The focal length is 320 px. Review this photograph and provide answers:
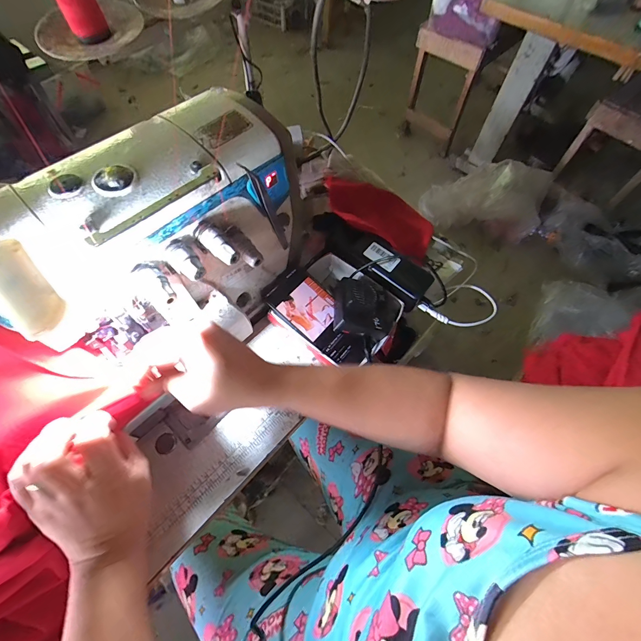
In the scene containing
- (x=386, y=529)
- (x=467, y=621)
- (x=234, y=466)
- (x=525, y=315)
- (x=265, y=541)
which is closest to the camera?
(x=467, y=621)

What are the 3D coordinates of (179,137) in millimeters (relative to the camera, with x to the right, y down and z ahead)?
(-128, -166, 291)

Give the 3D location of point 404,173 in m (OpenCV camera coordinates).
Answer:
(0.463, -0.809, 1.764)

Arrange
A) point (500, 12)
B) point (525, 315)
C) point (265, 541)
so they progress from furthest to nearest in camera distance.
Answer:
point (525, 315)
point (500, 12)
point (265, 541)

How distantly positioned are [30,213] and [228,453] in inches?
12.25

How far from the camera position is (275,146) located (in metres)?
0.32

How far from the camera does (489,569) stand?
0.639ft

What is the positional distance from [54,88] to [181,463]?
88.34 inches

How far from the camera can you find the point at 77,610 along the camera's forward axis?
0.755 ft

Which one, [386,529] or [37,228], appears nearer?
[37,228]

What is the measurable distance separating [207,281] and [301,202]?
165 mm

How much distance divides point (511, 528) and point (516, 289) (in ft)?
4.69

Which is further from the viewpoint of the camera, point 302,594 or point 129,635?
point 302,594

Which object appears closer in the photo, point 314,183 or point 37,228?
point 37,228

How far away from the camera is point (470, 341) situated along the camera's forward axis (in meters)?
1.40

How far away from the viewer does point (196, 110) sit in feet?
1.03

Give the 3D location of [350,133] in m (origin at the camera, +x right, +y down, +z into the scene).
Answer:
(0.197, -1.247, 2.137)

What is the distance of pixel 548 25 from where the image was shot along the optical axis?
0.90m

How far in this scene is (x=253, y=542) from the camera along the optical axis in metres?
0.50

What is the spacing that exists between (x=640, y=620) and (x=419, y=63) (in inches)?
82.82

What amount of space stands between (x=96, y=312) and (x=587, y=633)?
37.1cm

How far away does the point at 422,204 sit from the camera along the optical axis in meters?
1.59

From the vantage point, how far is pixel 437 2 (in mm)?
1376
